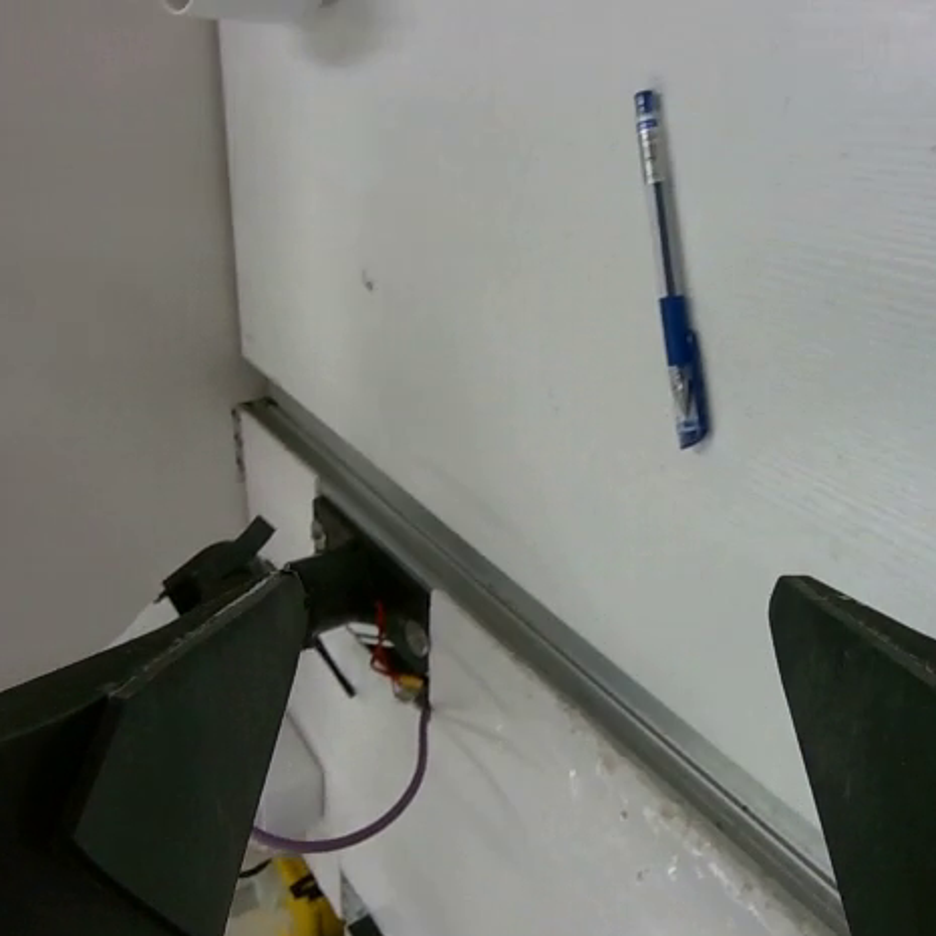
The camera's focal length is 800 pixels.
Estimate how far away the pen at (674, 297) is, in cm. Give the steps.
True size: about 14.7 cm
Edge pixels: (646, 90), (695, 443)
Apparent size = sqrt((695 - 646)^2 + (443 - 90)^2) = 356 px
Distance = focal length * true size / apparent size = 800 * 14.7 / 356 = 33.0 cm
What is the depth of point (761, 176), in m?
0.29
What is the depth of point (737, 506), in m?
0.33
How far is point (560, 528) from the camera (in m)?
0.44
